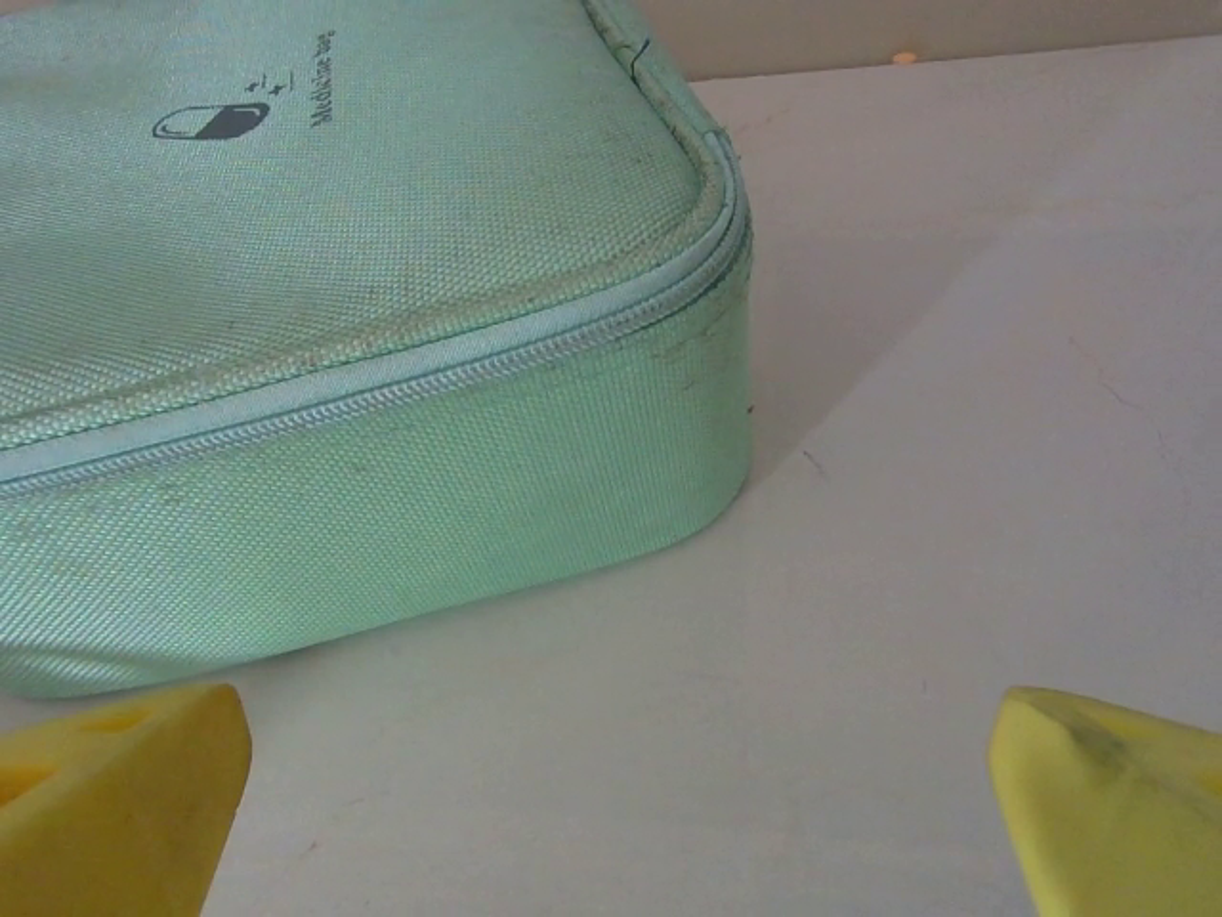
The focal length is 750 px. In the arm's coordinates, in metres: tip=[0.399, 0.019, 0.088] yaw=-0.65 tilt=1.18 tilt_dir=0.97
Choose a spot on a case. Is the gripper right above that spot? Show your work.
Case: pixel (346, 287)
Where the gripper would land: (659, 867)
Offset right in the image: about -0.051 m
Offset up in the image: about 0.080 m
Image right, in the arm's axes = (cos(yaw), sin(yaw)) = (cos(-0.65), sin(-0.65)) = (0.796, -0.605)
Image up, in the arm's axes = (-sin(yaw), cos(yaw)) = (0.605, 0.796)
Move = offset right * image right + offset up * image up = -0.051 * (0.796, -0.605) + 0.080 * (0.605, 0.796) = (0.008, 0.095) m
Goal = tip + move = (0.399, 0.019) + (0.008, 0.095) = (0.407, 0.114) m
Distance to move = sqrt(0.008^2 + 0.095^2) = 0.095 m
Lined up (within 0.02 m)? 0.095 >= 0.02, so no
